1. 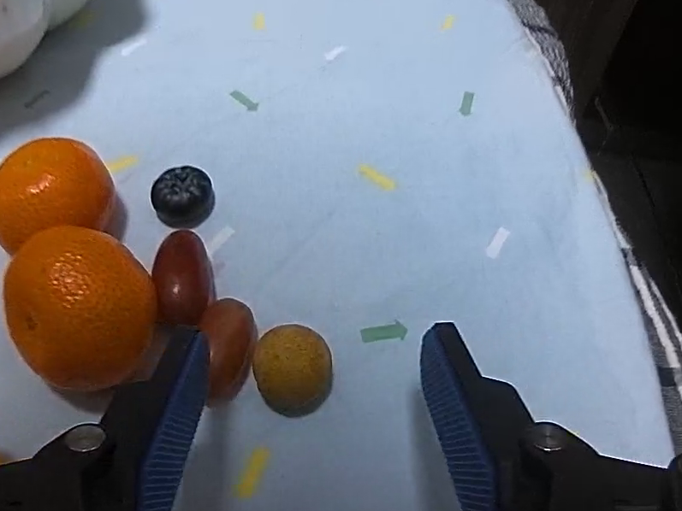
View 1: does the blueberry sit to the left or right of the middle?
left
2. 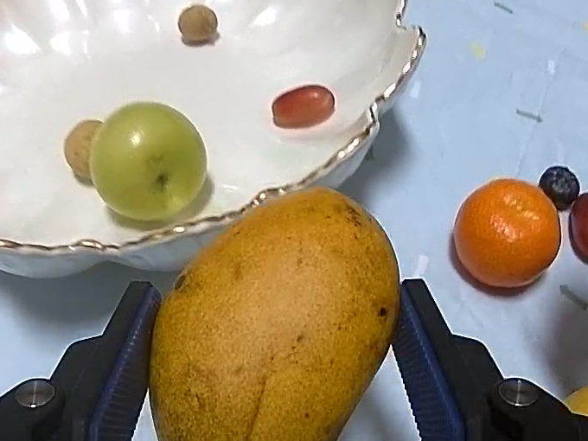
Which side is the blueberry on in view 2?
right
